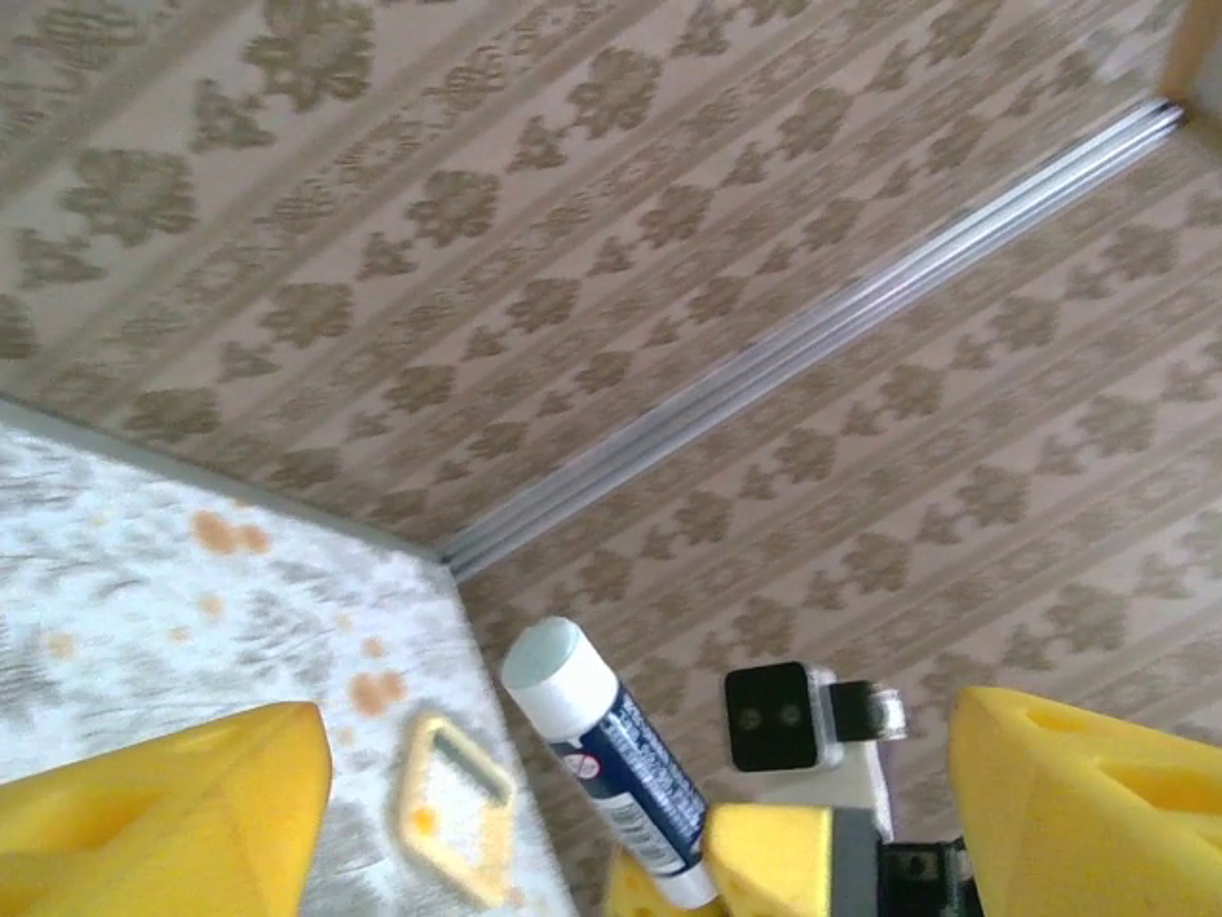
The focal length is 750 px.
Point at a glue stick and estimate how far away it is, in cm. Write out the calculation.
Pixel: (569, 696)
Endpoints: (584, 791), (658, 736)
Apparent size = sqrt((658 - 584)^2 + (791 - 736)^2) = 92 px
Real size ≈ 2.3 cm
Depth = focal length * real size / apparent size = 750 * 2.3 / 92 = 18.7 cm
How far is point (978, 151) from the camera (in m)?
0.74
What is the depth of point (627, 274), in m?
0.67
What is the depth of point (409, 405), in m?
0.69
